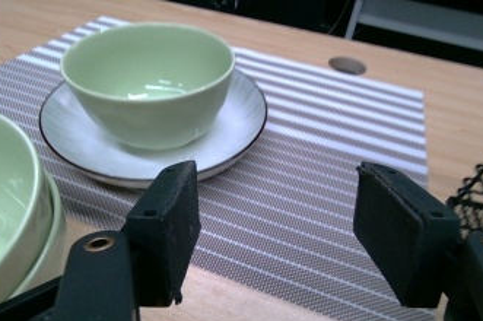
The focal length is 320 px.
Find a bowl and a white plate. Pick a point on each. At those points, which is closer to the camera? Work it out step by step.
Bowl: at (148, 70), depth: about 28.2 cm
White plate: at (124, 167), depth: about 24.1 cm
Comparison: 24.1 < 28.2
Closer: white plate
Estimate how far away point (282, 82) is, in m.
0.364
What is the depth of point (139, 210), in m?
0.069
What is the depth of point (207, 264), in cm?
19.9
